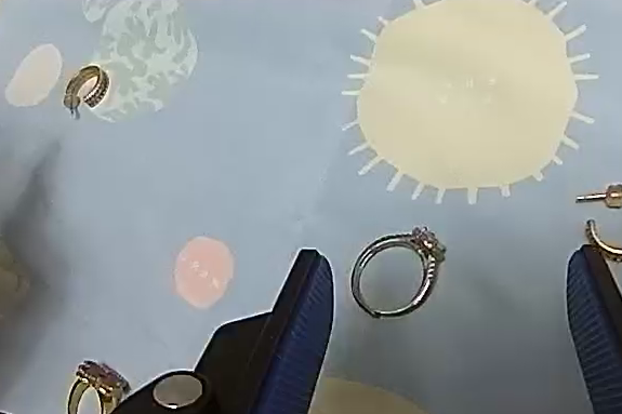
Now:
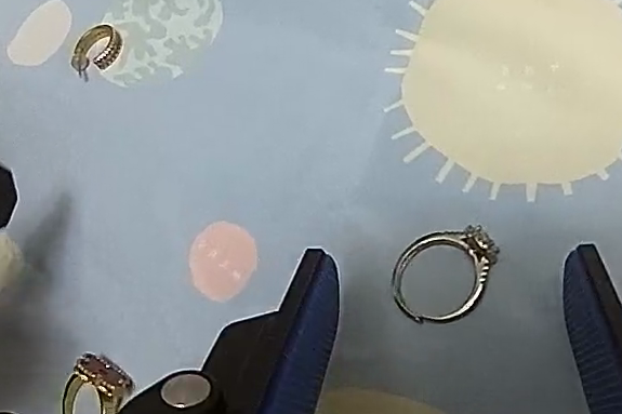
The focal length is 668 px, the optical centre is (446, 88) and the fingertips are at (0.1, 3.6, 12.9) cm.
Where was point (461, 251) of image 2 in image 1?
[410, 251]
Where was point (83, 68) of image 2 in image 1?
[75, 106]
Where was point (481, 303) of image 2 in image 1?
[429, 297]
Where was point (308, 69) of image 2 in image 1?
[274, 96]
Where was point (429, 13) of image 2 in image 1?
[380, 38]
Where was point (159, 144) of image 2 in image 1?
[143, 171]
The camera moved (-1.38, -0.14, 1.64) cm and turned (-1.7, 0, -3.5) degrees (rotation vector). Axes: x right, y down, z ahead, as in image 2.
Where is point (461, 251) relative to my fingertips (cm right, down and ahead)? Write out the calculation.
In image 1: (410, 251)
Lens distortion: small
With the camera's turn undone = (410, 251) rotated by (1.7, 0, 3.5) degrees = (401, 228)
Disparity in x = 401 - 461 = -60 px
Pixels from centre = 401 - 446 = -45 px
Depth = (focal length × move right - pixels from centre × move ahead) / disparity = (668 × (-1.38) - (-45) × 1.64) / (-60) = (-921.84 - (-73.8)) / (-60) = -848.04 / (-60) = 14.1 cm
Right of the camera = (x - centre x) × depth / focal length = (461 - 446) × 14.1 / 668 = 0.3 cm
Down from the camera = (y - centre y) × depth / focal length = (251 - 88) × 14.1 / 668 = 3.4 cm
From the fingertips = (right, down, depth) - fingertips = (0.3, 3.4, 14.1) - (0.1, 3.6, 12.9) = (0.2, -0.2, 1.2) cm
Between the fingers? maybe
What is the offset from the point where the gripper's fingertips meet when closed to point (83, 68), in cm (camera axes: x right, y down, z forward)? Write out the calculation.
In image 1: (75, 106)
Lens distortion: too large to triangulate
Estimated depth ≈ 19.4 cm
Right of the camera ≈ -11.8 cm
Down from the camera ≈ -0.7 cm
From the fingertips = (right, down, depth) - fingertips = (-11.8, -0.7, 19.4) - (0.1, 3.6, 12.9) = (-11.9, -4.3, 6.5) cm
Between the fingers? no
